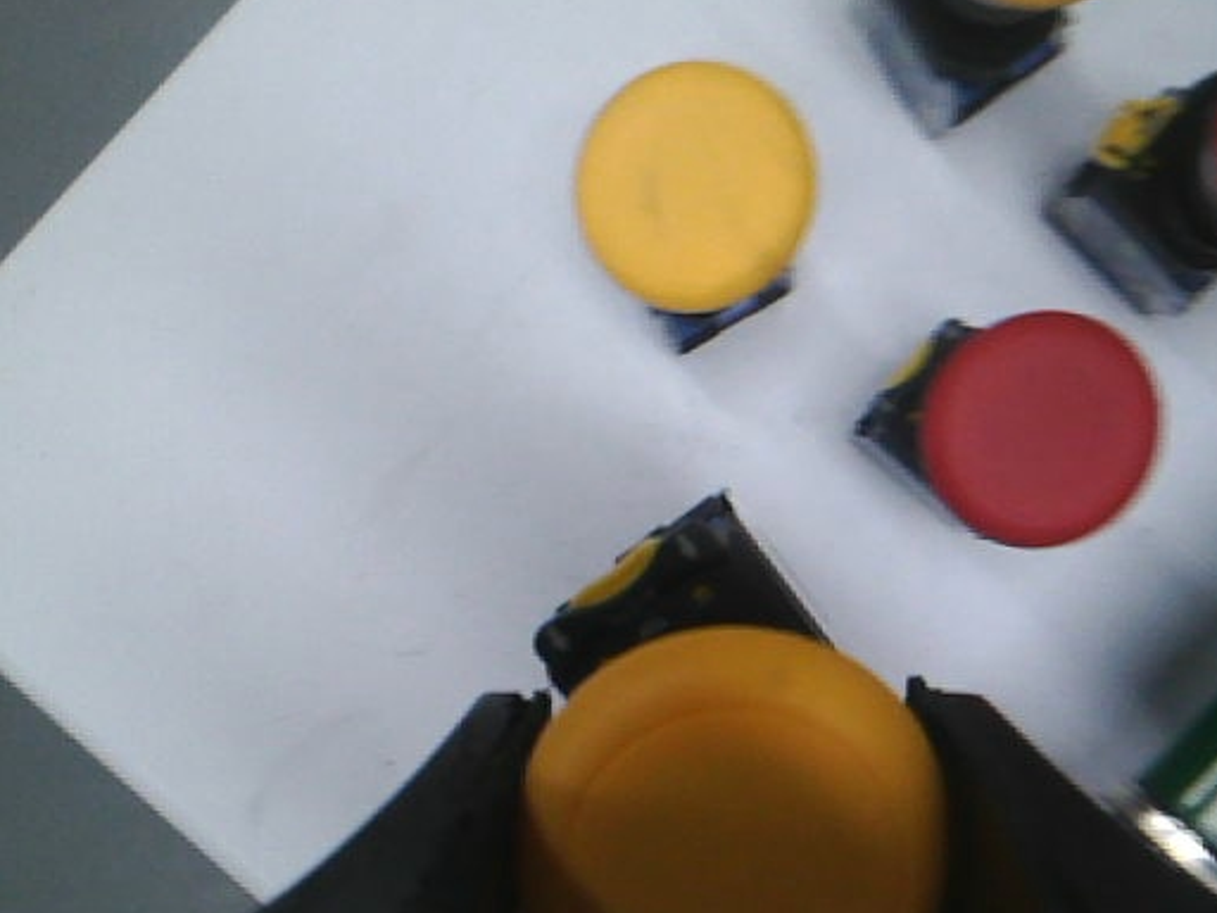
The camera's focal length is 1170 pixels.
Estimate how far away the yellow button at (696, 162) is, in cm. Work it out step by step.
Actual size: about 3.8 cm
Edge pixels: (696, 63), (696, 310)
Size in the image = 310 - 63 = 247 px
Depth = focal length * actual size / size in the image = 1170 * 3.8 / 247 = 18.0 cm
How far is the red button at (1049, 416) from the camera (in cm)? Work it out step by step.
Actual size: about 3.8 cm
Edge pixels: (955, 511), (1125, 341)
Size in the image = sqrt((1125 - 955)^2 + (511 - 341)^2) = 240 px
Depth = focal length * actual size / size in the image = 1170 * 3.8 / 240 = 18.5 cm
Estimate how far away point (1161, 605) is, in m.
0.27
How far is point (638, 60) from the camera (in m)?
0.26
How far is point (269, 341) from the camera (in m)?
0.26
